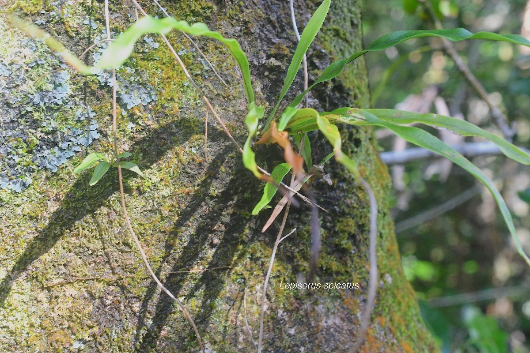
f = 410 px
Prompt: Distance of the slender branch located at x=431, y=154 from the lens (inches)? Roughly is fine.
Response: 24

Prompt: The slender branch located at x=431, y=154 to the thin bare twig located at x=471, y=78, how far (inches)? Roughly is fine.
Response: 6

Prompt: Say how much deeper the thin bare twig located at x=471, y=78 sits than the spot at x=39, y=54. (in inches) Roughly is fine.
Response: 13

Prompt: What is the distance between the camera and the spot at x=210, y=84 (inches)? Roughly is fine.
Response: 13

